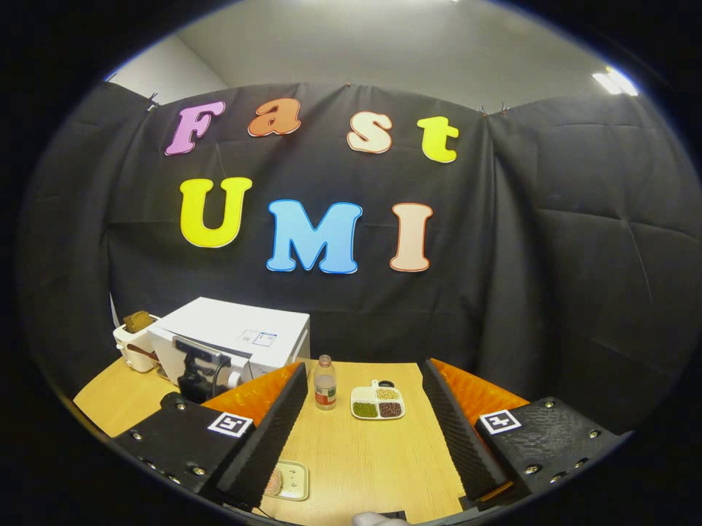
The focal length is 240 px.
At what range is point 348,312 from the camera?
85.2 centimetres

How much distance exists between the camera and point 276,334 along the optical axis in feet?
1.710

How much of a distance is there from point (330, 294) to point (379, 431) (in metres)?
0.552

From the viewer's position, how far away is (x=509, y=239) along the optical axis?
0.686 meters

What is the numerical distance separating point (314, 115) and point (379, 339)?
3.442 ft

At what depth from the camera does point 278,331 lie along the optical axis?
1.772 ft

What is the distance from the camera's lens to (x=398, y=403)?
0.534m

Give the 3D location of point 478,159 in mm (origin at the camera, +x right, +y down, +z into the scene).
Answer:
(545, -515, 811)

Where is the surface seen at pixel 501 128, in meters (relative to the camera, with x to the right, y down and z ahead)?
(0.647, -0.680, 0.703)

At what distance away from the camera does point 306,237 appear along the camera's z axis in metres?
0.814

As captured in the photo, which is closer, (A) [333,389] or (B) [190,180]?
(A) [333,389]

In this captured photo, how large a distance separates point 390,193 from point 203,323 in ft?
2.547

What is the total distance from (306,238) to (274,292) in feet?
0.843

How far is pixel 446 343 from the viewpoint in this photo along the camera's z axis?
869mm

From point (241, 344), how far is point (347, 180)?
2.246 feet

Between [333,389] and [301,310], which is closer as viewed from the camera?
[333,389]

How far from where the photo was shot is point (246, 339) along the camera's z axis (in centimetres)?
48.0

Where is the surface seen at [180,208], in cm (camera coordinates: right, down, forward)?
(-70.4, -25.7, 74.7)

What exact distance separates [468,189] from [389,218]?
374 mm

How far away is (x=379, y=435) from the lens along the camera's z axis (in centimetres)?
42.7
